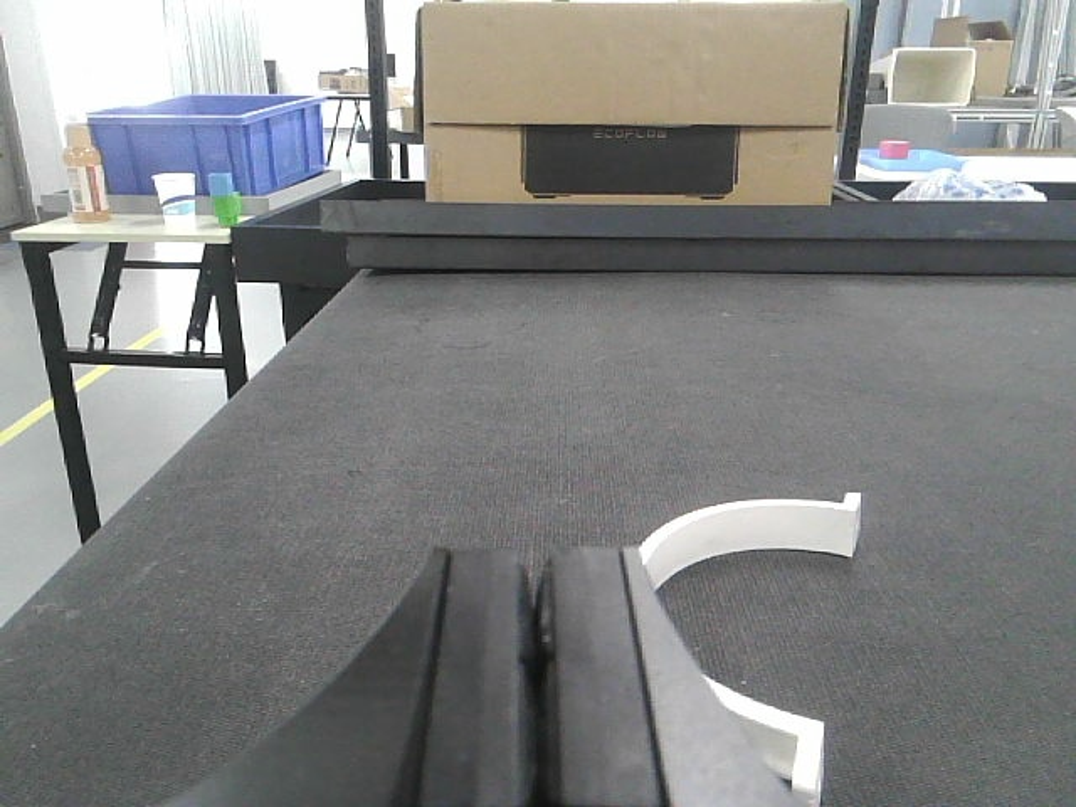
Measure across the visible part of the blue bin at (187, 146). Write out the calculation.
Real span ≈ 45.2 cm
Opposite edges: (94, 146), (323, 146)
Apparent span = 323 − 94 = 229 px
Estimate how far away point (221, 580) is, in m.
0.398
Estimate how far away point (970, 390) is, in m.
0.611
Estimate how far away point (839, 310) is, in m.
0.802
